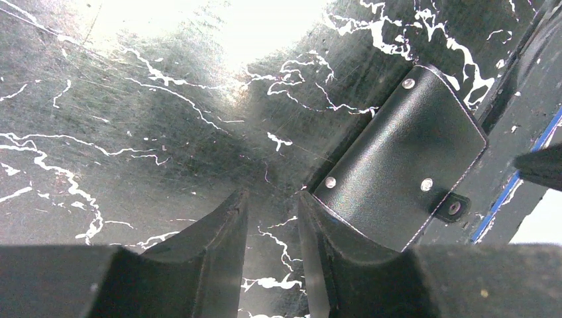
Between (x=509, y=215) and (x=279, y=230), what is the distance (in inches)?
9.40

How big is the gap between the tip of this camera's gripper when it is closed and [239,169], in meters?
0.024

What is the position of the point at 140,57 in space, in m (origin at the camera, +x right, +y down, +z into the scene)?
(-0.059, -0.045, 0.124)

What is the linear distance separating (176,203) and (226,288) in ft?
0.257

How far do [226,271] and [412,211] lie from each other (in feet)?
0.454

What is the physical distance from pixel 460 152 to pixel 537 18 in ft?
0.382

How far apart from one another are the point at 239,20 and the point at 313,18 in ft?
0.125

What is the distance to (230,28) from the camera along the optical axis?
0.132m

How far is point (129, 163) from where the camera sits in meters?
0.138

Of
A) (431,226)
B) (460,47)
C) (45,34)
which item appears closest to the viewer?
(45,34)

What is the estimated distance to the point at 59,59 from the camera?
0.115 m

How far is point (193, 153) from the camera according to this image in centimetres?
14.7

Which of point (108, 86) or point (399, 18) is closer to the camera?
point (108, 86)

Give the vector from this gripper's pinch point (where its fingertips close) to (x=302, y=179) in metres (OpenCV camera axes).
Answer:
(0.019, -0.007, 0.027)

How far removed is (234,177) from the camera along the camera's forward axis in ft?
0.525

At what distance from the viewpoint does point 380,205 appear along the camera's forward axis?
17.4 centimetres

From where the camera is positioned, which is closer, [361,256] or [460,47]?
[361,256]

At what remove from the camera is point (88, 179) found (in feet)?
0.441

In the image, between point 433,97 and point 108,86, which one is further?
point 433,97

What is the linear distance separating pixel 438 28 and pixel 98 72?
7.32 inches

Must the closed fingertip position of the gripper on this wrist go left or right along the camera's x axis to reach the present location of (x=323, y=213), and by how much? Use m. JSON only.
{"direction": "right", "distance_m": 0.020}

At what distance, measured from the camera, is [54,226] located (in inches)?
5.36

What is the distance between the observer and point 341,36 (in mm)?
152

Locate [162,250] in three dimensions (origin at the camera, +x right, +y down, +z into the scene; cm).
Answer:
(-2.8, 2.2, 7.2)

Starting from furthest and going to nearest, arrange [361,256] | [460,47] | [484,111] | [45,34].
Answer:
[484,111], [460,47], [45,34], [361,256]

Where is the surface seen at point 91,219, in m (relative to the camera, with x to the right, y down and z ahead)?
(-0.092, 0.029, 0.141)

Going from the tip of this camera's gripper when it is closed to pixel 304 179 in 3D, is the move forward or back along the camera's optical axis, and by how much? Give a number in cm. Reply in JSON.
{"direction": "forward", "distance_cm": 2.7}
